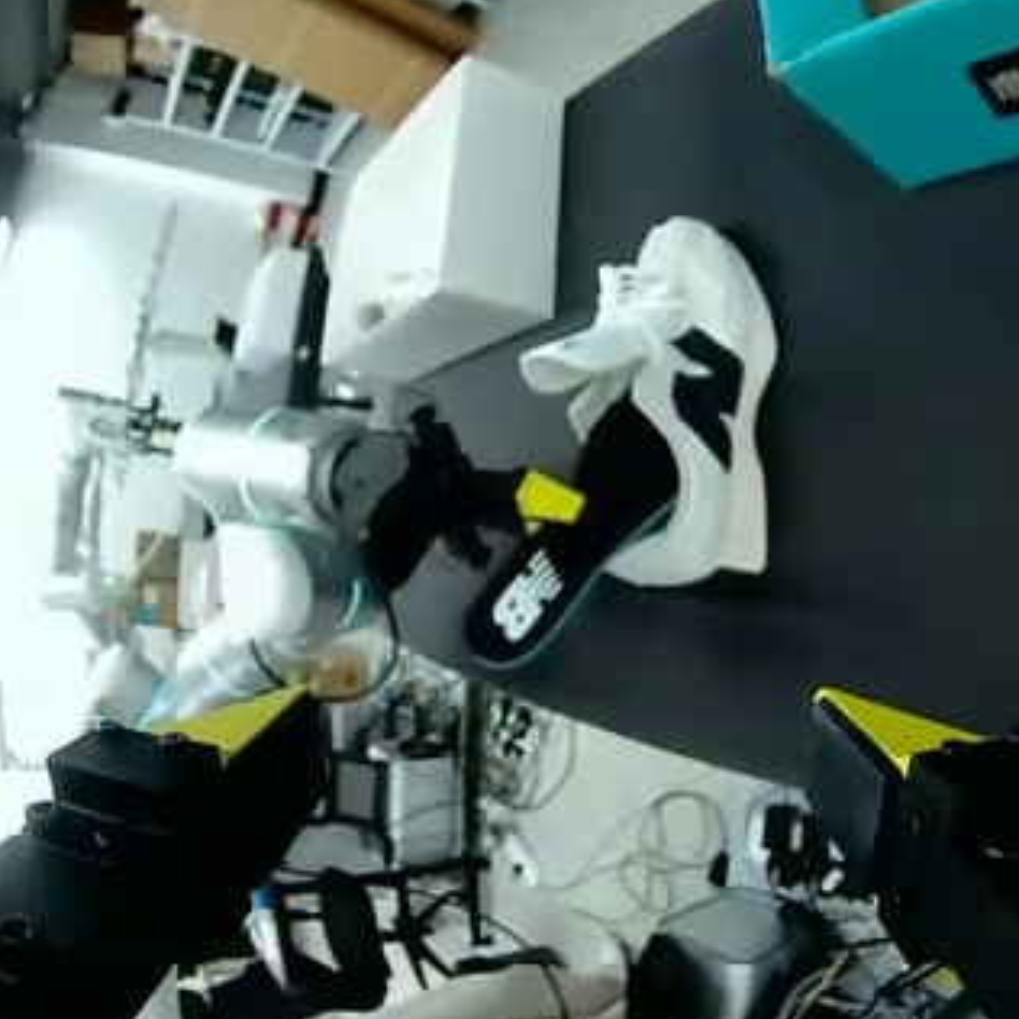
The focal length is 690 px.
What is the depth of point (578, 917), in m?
1.62
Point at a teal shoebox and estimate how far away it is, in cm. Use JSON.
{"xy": [933, 8], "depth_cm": 23.7}
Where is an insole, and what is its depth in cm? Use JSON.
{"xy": [623, 475], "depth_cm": 46.5}
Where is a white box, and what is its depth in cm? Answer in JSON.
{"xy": [446, 233], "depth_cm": 64.6}
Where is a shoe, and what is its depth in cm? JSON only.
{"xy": [682, 343], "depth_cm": 47.5}
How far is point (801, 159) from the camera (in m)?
0.48
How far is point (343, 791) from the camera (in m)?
1.90
